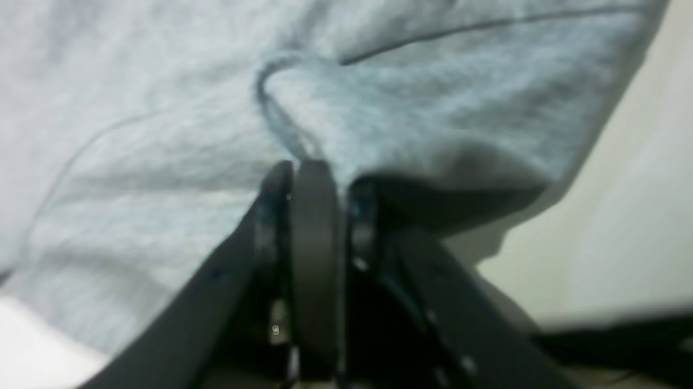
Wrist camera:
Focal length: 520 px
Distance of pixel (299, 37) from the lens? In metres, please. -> 0.158
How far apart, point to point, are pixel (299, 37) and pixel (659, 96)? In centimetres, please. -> 10.7
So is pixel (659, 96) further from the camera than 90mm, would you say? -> Yes.
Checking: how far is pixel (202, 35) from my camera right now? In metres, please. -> 0.169
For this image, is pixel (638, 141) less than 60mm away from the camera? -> No.
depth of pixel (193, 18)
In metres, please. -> 0.172
